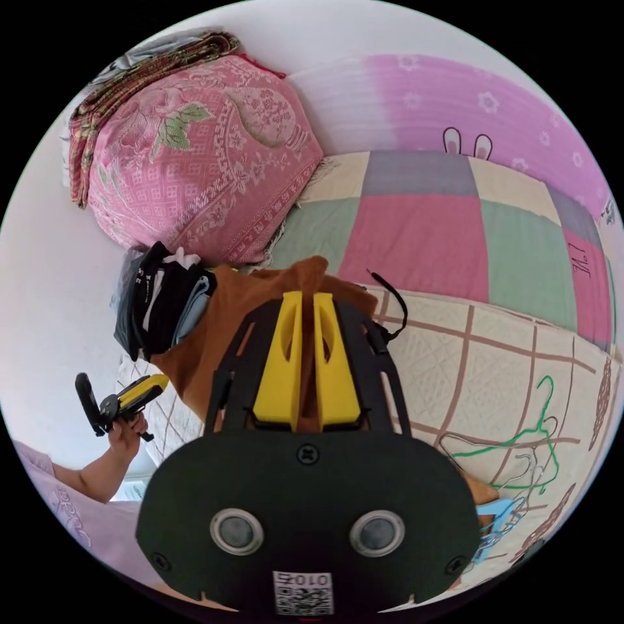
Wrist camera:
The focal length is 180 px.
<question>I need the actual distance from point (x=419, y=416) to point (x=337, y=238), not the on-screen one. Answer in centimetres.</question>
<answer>I get 40 cm.</answer>
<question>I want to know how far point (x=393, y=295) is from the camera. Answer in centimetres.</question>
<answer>31 cm.</answer>
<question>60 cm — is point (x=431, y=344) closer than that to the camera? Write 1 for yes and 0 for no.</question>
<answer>1</answer>
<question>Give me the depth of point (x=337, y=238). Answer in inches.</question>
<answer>About 16 in.</answer>
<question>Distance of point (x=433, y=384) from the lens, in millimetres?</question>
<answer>The depth is 237 mm.</answer>
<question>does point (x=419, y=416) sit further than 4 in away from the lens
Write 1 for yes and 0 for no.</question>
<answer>1</answer>
